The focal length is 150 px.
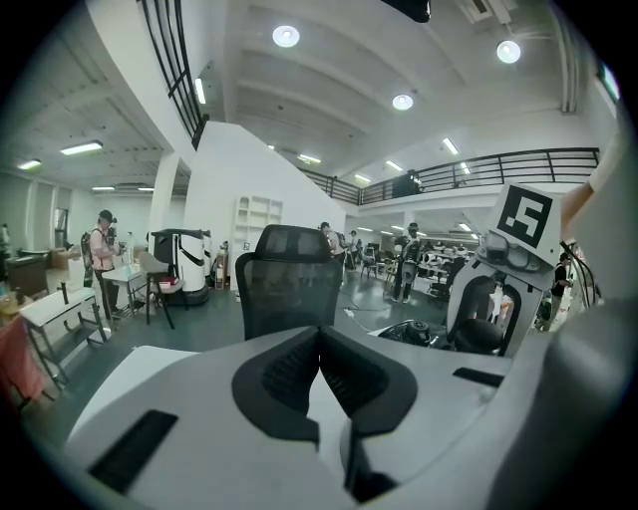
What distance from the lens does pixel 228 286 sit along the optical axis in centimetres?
298.2

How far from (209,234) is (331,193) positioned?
452.9cm

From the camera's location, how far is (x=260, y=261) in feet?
2.239

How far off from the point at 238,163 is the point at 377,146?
5342 mm

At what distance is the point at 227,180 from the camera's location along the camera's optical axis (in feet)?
9.712

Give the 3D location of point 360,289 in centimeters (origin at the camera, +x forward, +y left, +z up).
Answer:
(396.3, -116.8, -107.1)

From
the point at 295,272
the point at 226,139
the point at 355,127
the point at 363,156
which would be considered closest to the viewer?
the point at 295,272

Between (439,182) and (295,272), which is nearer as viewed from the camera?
(295,272)

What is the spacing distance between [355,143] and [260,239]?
723.0cm

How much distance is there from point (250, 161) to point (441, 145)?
6.603 m

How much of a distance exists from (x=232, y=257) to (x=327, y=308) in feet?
9.795

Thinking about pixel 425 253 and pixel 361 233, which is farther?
pixel 361 233

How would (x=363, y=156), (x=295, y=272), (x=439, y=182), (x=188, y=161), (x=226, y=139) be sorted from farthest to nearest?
(x=363, y=156)
(x=439, y=182)
(x=226, y=139)
(x=188, y=161)
(x=295, y=272)

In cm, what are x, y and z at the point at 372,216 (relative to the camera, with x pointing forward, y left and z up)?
(577.8, -219.4, 134.8)

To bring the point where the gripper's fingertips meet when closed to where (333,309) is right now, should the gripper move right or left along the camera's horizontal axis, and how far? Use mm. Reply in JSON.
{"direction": "right", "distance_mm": 79}

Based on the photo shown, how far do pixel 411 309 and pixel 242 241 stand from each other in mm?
3997

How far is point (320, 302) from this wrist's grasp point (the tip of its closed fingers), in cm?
68.8

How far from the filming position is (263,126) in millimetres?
5121

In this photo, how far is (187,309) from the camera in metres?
1.771

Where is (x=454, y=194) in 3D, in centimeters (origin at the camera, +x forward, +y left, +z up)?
(305.9, -361.2, 147.1)

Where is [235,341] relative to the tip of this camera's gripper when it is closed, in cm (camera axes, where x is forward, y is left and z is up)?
(135.6, 95.0, -100.0)

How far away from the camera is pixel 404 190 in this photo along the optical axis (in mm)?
4586

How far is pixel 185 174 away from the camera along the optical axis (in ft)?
8.913

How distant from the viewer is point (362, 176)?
6586mm

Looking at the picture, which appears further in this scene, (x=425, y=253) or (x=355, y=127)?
(x=355, y=127)

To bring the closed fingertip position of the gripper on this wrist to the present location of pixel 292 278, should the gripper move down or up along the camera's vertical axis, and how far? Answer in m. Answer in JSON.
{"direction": "down", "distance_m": 0.084}

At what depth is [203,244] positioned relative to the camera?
2.161m
